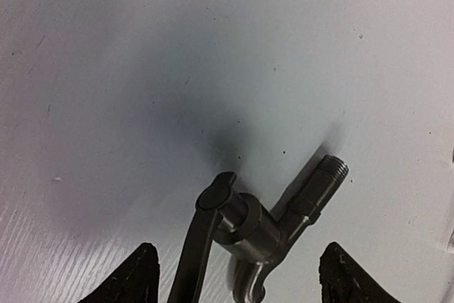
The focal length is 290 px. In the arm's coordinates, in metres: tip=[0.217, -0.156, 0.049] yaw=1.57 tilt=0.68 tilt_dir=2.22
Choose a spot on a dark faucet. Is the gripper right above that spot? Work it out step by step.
Dark faucet: pixel (267, 217)
Going straight down, the gripper lands at: (189, 209)
Error right in the picture ≈ 0.031 m
Error up in the picture ≈ -0.002 m
Picture right, in the arm's axes = (cos(yaw), sin(yaw)) = (cos(1.57), sin(1.57)) = (0.001, 1.000)
Picture up, in the arm's axes = (-sin(yaw), cos(yaw)) = (-1.000, 0.001)
Move = error right × picture right + error up × picture up = 0.031 × (0.001, 1.000) + (-0.002) × (-1.000, 0.001) = (0.002, 0.031) m
New position = tip + move = (0.217, -0.156) + (0.002, 0.031) = (0.219, -0.125) m
Distance to move = √(0.002² + 0.031²) = 0.031 m
Lined up (within 0.02 m)? 0.031 ≥ 0.02, so no
